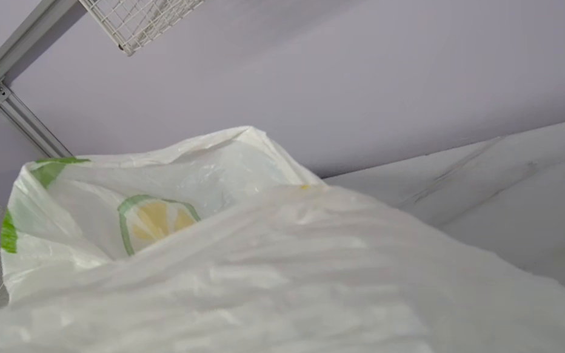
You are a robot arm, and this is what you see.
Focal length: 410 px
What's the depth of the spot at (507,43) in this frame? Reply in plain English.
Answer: It's about 18.7 inches away.
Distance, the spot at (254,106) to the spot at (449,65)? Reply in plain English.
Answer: 9.4 inches or so.
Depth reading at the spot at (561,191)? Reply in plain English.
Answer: The spot at (561,191) sits about 17.1 inches away.
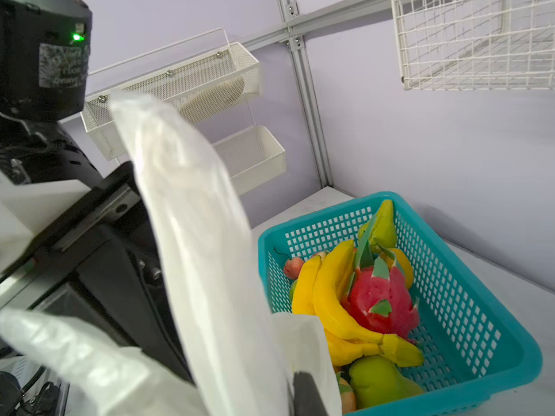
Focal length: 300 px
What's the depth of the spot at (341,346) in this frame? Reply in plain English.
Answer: It's about 13.2 inches away.
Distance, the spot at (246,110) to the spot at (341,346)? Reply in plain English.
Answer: 22.3 inches or so.
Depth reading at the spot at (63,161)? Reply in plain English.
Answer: The spot at (63,161) sits about 6.7 inches away.
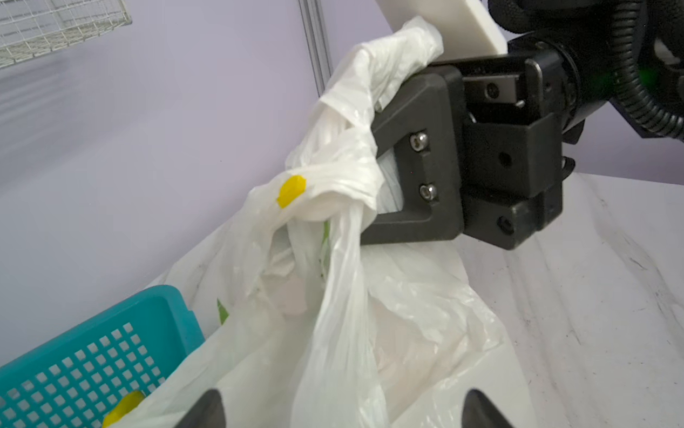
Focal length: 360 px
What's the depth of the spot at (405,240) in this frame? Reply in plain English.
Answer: It's about 6.0 inches away.
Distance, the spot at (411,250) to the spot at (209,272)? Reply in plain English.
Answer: 17.4 inches or so.
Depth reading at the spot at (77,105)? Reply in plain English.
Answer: The spot at (77,105) sits about 17.8 inches away.
